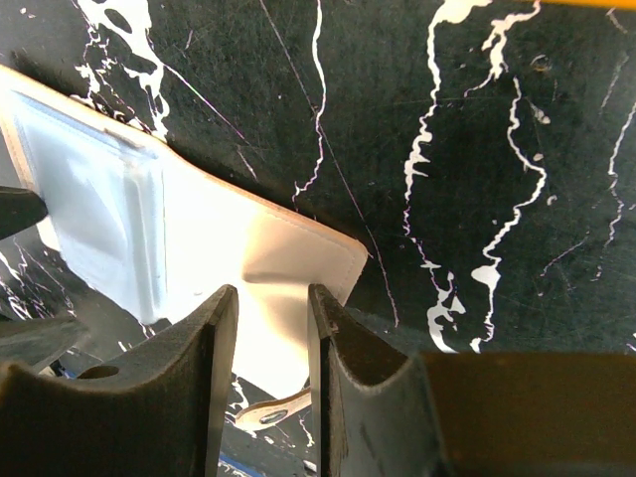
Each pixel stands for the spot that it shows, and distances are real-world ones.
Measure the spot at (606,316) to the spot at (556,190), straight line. 38 millimetres.
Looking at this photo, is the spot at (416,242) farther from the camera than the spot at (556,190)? Yes.
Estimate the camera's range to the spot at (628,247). 98 millimetres.
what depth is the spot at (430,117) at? 100 millimetres.
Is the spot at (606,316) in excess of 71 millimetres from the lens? Yes.
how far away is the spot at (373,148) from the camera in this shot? 111 millimetres.
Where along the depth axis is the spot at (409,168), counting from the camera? 109 millimetres.
